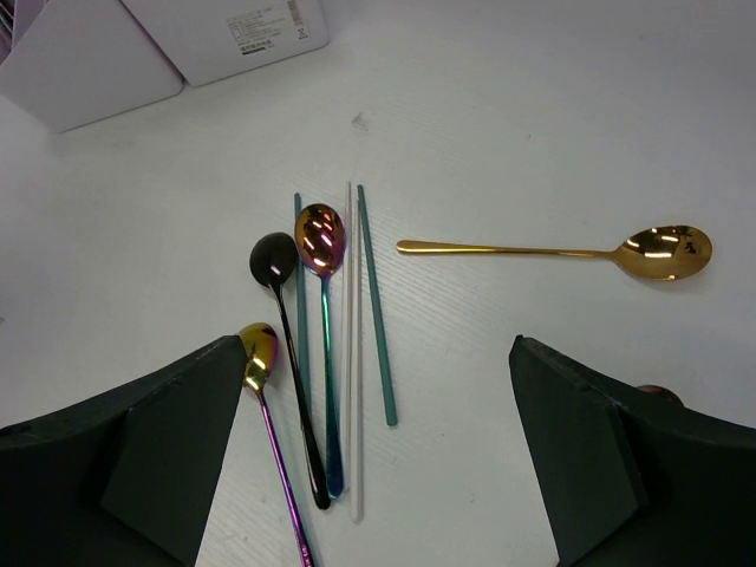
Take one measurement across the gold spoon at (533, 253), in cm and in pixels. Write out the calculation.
Actual span ≈ 20.5 cm
Endpoints: (399, 253), (712, 253)
Span in pixels = 712 - 399 = 313 px
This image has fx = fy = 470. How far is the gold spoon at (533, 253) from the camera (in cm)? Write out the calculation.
Depth = focal length × actual span / span in pixels = 470 × 20.5 / 313 = 30.8 cm
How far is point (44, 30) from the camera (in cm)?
35.6
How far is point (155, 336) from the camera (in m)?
0.367
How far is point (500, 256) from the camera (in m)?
0.339
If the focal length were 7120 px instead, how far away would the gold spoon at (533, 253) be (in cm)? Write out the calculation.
Depth = focal length × actual span / span in pixels = 7120 × 20.5 / 313 = 466.3 cm
